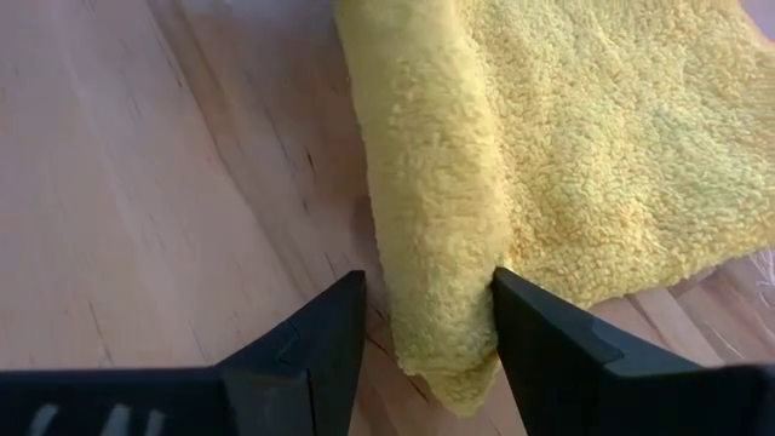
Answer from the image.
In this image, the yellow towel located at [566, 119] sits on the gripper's right.
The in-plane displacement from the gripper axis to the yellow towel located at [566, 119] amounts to 0.048 metres to the right and 0.041 metres up.
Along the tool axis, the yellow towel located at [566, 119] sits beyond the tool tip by 0.041 metres.
